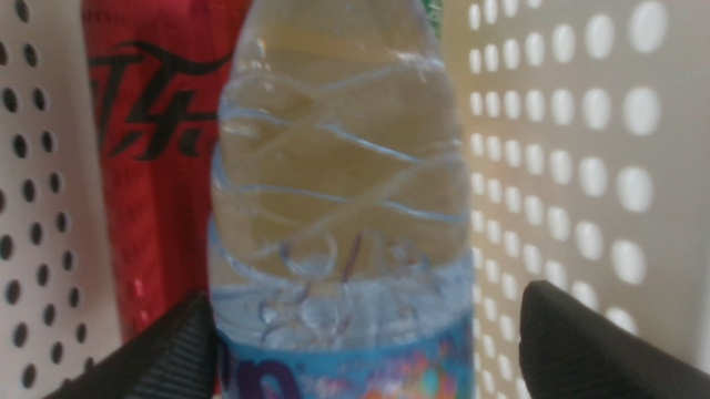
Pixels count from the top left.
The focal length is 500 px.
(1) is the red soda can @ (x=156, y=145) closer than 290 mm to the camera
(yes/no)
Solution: yes
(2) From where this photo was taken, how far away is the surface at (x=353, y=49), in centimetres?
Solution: roughly 11.8 cm
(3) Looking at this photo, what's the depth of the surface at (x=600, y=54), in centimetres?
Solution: roughly 11.8 cm
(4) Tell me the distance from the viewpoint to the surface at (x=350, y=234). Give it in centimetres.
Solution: roughly 11.0 cm
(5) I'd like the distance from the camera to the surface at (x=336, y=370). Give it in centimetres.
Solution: roughly 9.9 cm
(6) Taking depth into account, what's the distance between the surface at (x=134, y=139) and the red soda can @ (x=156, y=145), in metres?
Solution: roughly 0.007 m
